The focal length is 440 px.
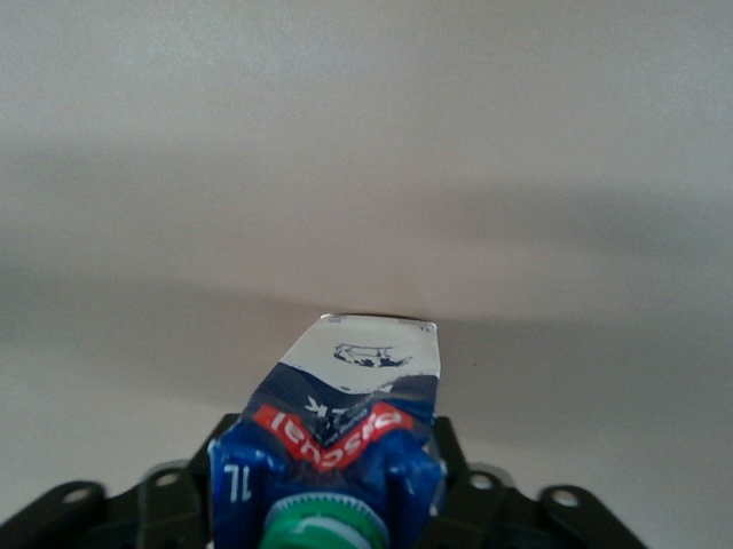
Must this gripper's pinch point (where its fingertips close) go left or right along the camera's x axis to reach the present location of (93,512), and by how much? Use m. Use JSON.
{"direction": "left", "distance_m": 0.054}

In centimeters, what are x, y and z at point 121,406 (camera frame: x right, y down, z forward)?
(-18.8, 9.9, 33.3)

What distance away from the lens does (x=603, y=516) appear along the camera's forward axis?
0.098 meters

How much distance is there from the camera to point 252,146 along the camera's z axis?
10.10 inches

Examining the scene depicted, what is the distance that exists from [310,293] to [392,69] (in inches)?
5.53

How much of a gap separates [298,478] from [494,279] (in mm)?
178

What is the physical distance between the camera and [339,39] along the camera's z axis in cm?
23.3

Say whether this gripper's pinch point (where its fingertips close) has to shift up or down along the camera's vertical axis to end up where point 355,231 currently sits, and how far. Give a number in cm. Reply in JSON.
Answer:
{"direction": "up", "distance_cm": 8.7}

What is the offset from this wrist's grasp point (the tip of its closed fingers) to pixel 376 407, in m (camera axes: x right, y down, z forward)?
(0.013, -0.011, 0.000)

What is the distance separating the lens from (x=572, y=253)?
10.20 inches

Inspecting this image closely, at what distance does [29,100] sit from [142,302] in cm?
13.7

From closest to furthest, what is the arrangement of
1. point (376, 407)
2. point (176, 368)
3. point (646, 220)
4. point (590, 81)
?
point (376, 407) < point (590, 81) < point (646, 220) < point (176, 368)

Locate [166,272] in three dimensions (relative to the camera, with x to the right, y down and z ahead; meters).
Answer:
(-0.134, -0.002, 0.291)

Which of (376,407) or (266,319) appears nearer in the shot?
(376,407)

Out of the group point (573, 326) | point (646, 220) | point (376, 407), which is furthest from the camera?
point (573, 326)

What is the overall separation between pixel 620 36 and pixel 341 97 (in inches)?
5.67

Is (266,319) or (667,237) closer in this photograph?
(667,237)

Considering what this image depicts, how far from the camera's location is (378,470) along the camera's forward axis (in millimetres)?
137

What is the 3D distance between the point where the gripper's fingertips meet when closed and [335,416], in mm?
8

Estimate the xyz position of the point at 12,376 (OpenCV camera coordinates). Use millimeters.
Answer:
(-272, 77, 335)

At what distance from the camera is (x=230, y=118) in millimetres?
252

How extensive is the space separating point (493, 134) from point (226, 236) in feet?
0.556

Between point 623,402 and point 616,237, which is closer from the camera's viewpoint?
point 616,237

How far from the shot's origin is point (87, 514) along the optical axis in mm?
101

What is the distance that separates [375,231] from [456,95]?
0.288 feet

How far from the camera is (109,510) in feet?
0.355

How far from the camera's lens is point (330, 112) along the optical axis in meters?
0.246
